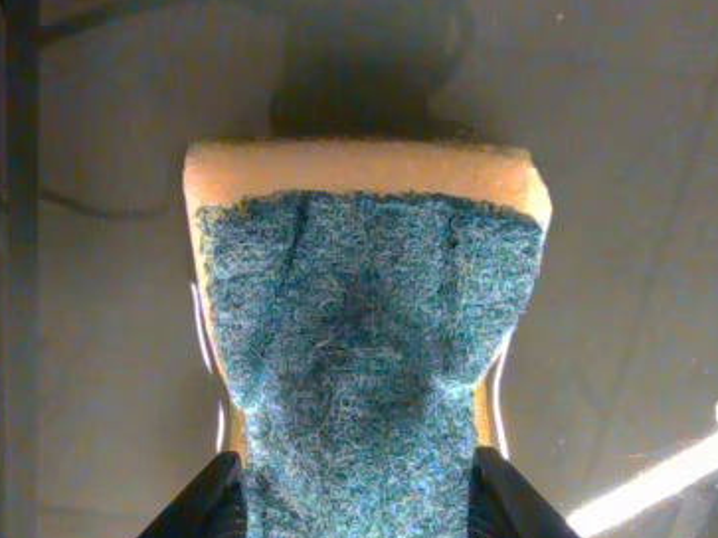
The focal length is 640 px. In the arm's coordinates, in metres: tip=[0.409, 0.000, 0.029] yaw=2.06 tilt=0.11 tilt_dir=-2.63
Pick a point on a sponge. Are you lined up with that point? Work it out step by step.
Sponge: at (370, 238)
Where the gripper would land: (354, 467)
Offset right in the picture ≈ 0.002 m
Offset up in the picture ≈ 0.036 m
Picture right, in the arm's axes = (cos(yaw), sin(yaw)) = (cos(2.06), sin(2.06)) = (-0.470, 0.883)
Picture up, in the arm's axes = (-sin(yaw), cos(yaw)) = (-0.883, -0.470)
Move = offset right × picture right + offset up × picture up = 0.002 × (-0.470, 0.883) + 0.036 × (-0.883, -0.470) = (-0.033, -0.015) m
New position = tip + move = (0.409, 0.000) + (-0.033, -0.015) = (0.376, -0.015) m
Distance to move = √((-0.033)² + (-0.015)²) = 0.036 m
Lined up (within 0.02 m)? 0.036 ≥ 0.02, so no
